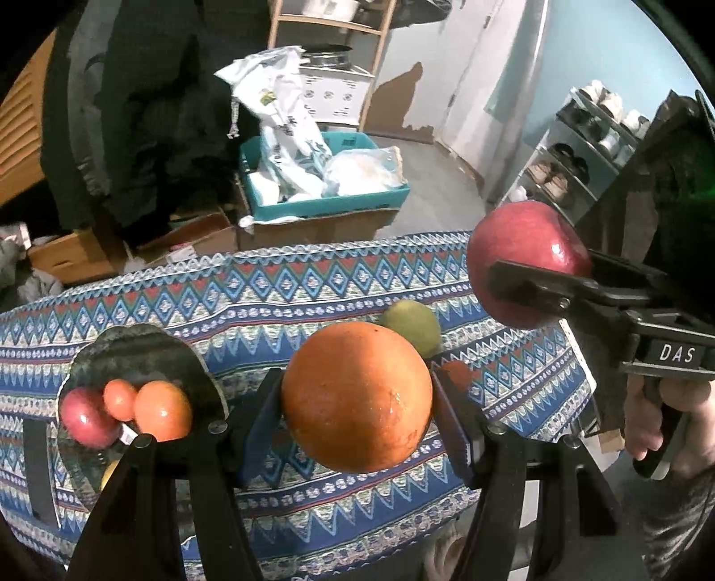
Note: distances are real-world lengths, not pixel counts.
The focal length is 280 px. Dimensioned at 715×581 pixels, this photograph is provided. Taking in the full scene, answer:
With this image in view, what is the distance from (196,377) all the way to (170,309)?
12.0cm

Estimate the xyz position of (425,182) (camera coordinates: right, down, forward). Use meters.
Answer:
(0.374, -0.639, 1.347)

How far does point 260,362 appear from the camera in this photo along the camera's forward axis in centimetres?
27.7

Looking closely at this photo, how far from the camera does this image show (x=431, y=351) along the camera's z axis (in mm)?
320

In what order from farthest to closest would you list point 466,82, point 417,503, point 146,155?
point 466,82 > point 146,155 > point 417,503

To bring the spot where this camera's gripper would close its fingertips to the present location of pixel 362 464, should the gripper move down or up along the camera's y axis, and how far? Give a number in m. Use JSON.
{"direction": "down", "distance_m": 0.022}

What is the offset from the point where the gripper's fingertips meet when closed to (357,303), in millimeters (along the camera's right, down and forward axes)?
(2, -32, 243)

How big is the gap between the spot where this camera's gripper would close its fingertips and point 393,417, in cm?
4.8

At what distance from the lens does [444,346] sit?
0.380m

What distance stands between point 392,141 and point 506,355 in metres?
1.615

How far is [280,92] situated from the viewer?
1.420 feet

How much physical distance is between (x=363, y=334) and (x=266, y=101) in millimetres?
480

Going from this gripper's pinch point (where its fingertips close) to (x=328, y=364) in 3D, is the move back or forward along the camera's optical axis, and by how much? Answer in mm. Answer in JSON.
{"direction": "back", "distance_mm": 39}

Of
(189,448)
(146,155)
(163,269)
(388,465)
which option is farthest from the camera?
(146,155)

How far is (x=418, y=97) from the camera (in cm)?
136.1

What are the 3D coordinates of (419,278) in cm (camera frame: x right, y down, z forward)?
(10.2, -3.7, 42.6)

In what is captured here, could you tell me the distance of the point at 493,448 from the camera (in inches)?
2.56

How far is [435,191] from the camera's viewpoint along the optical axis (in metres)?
1.324

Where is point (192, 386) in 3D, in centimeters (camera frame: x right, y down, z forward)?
(-16.7, 8.7, 23.6)

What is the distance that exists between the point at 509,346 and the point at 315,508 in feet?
1.247

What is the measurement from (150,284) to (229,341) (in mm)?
151

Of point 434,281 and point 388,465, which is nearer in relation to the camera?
point 388,465

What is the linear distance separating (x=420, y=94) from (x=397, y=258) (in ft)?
5.224

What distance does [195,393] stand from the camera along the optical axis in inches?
9.25

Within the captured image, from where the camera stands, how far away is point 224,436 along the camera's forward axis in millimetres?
67

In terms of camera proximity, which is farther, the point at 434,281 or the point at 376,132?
the point at 376,132

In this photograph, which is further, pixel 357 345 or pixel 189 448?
pixel 357 345
